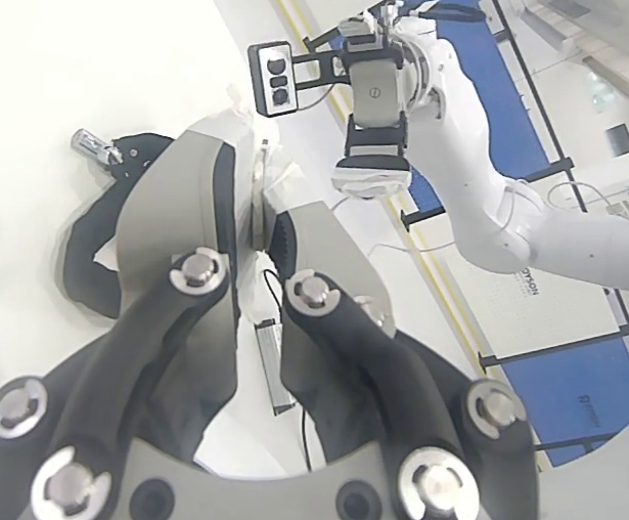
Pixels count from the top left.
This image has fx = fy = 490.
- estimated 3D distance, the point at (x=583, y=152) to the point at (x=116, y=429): 23.9 ft
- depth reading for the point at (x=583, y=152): 20.9 ft
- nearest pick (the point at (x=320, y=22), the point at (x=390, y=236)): the point at (x=320, y=22)
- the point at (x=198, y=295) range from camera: 0.3 ft
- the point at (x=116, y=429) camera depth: 0.2 ft
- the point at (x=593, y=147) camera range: 20.7 ft
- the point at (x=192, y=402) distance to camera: 0.3 ft
